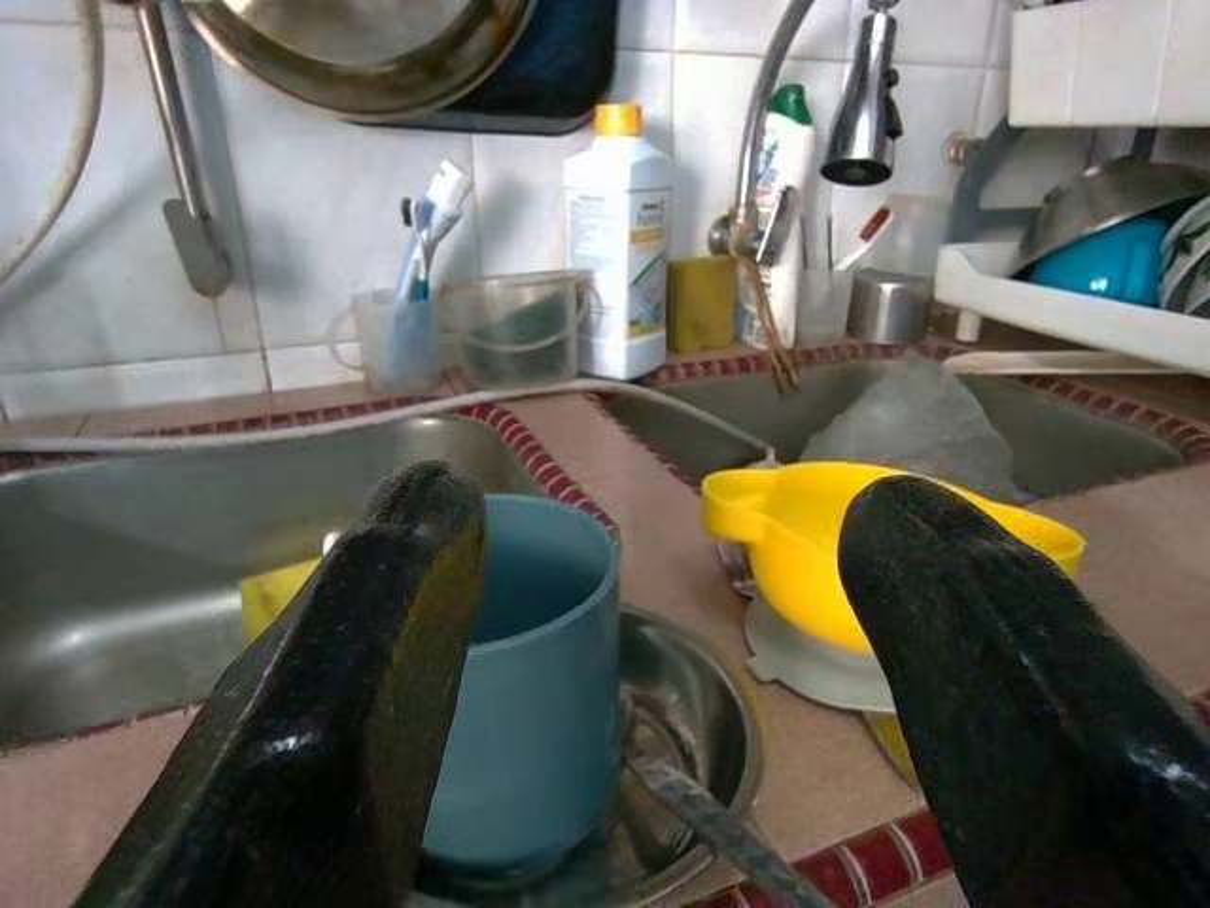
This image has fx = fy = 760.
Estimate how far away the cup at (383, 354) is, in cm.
63.3
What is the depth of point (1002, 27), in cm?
81.7
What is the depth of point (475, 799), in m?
0.21
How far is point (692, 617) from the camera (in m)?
0.36
